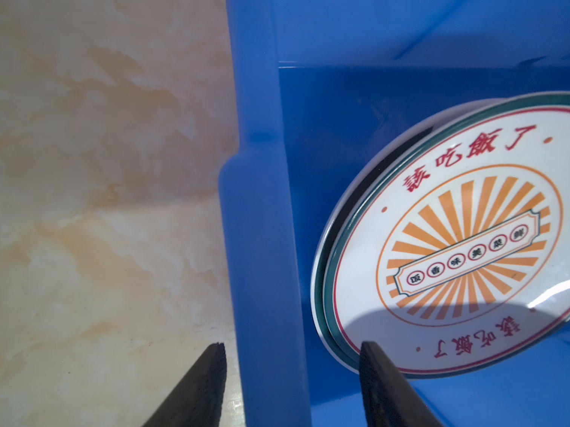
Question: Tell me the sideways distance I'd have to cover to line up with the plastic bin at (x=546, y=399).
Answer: Roughly 183 millimeters to the right.

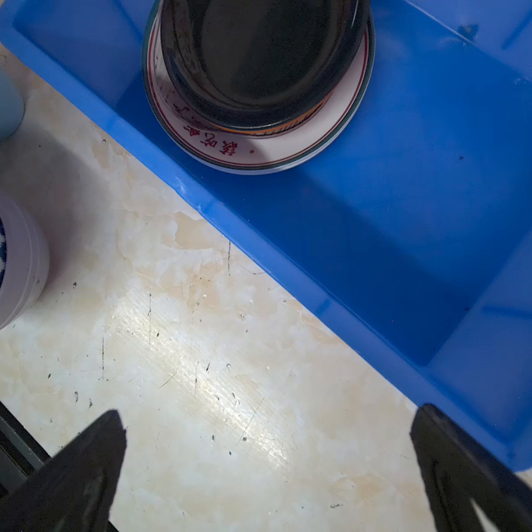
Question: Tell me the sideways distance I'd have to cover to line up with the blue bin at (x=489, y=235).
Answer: Roughly 167 millimeters to the right.

